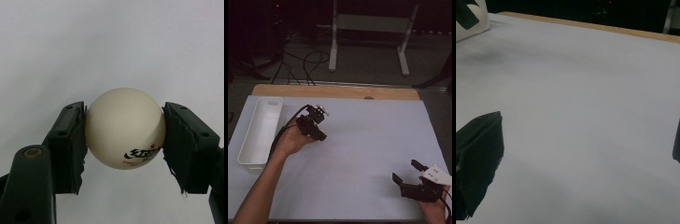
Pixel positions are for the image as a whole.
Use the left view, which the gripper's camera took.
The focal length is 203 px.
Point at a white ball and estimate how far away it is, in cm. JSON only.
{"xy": [124, 127], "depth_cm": 7.7}
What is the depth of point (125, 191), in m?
0.171
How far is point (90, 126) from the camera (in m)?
0.084
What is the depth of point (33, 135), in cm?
17.7
